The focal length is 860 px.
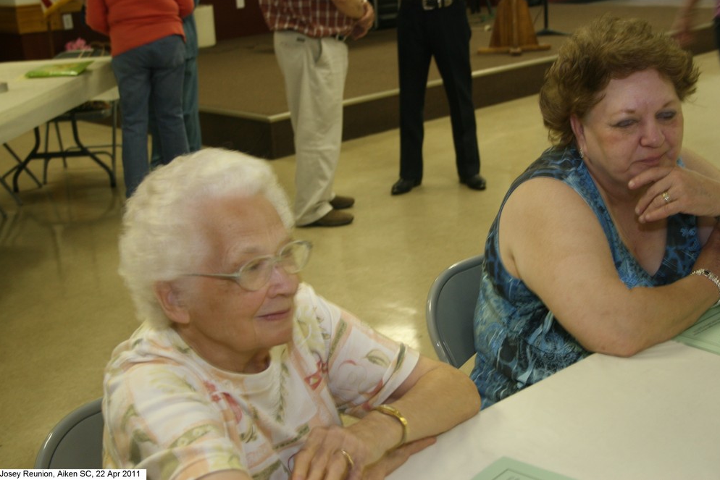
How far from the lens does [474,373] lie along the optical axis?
190 cm

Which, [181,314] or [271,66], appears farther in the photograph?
[271,66]

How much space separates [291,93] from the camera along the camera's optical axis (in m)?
4.27

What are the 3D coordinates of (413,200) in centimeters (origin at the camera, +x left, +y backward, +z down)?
(-30, -486, -22)

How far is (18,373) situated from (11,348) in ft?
0.77

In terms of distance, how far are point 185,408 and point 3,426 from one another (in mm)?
1833

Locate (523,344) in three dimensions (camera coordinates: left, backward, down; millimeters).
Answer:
(-337, -1781, 215)

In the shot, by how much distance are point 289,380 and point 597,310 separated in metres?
0.58

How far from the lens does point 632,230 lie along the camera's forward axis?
6.19ft

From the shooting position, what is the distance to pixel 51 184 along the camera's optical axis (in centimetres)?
551

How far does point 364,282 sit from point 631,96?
2.15 m

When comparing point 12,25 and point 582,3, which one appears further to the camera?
point 582,3

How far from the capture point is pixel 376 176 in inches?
212

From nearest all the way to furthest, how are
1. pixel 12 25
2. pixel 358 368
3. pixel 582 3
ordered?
pixel 358 368
pixel 12 25
pixel 582 3

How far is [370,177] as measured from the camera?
5347 mm

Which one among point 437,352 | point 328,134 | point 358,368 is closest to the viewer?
point 358,368

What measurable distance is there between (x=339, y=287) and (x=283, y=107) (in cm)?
270

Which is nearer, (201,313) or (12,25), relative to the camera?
(201,313)

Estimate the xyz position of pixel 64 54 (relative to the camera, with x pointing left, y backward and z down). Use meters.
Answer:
(1.87, -5.45, -1.17)

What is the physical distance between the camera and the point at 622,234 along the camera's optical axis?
1.85m

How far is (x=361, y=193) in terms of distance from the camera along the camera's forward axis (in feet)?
16.5

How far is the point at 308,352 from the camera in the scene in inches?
58.6

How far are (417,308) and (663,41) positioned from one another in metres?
1.89
